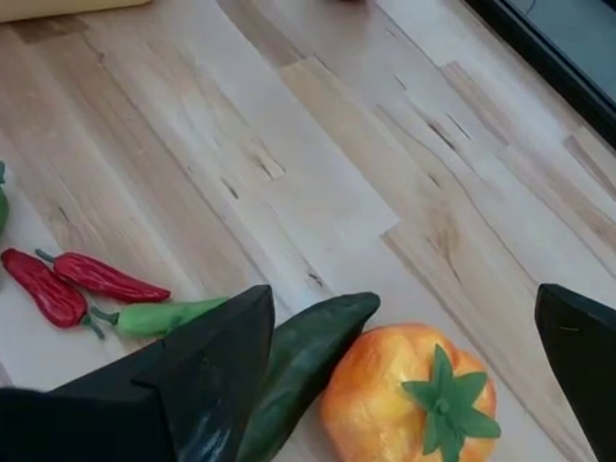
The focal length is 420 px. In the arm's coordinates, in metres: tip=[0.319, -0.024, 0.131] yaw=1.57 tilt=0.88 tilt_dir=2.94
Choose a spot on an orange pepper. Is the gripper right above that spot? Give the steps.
Orange pepper: pixel (371, 415)
Spot straight below the gripper: (343, 369)
Offset right in the picture ~ 0.010 m
Offset up in the picture ~ -0.021 m
Picture right, in the arm's axes = (cos(yaw), sin(yaw)) = (cos(1.57), sin(1.57)) = (0.001, 1.000)
Picture up, in the arm's axes = (-sin(yaw), cos(yaw)) = (-1.000, 0.001)
Move = offset right * picture right + offset up * picture up = 0.010 * (0.001, 1.000) + (-0.021) * (-1.000, 0.001) = (0.021, 0.010) m
New position = tip + move = (0.319, -0.024) + (0.021, 0.010) = (0.340, -0.014) m
Distance to move = sqrt(0.021**2 + 0.010**2) = 0.023 m
Lined up (within 0.02 m)? 0.023 >= 0.02, so no
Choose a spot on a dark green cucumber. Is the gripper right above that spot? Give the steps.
Dark green cucumber: pixel (315, 338)
Spot straight below the gripper: (343, 369)
Offset right in the picture ~ -0.012 m
Offset up in the picture ~ 0.018 m
Picture right, in the arm's axes = (cos(yaw), sin(yaw)) = (cos(1.57), sin(1.57)) = (0.001, 1.000)
Picture up, in the arm's axes = (-sin(yaw), cos(yaw)) = (-1.000, 0.001)
Move = offset right * picture right + offset up * picture up = -0.012 * (0.001, 1.000) + 0.018 * (-1.000, 0.001) = (-0.018, -0.012) m
New position = tip + move = (0.319, -0.024) + (-0.018, -0.012) = (0.301, -0.036) m
Distance to move = sqrt((-0.018)**2 + (-0.012)**2) = 0.022 m
Lined up (within 0.02 m)? 0.022 >= 0.02, so no
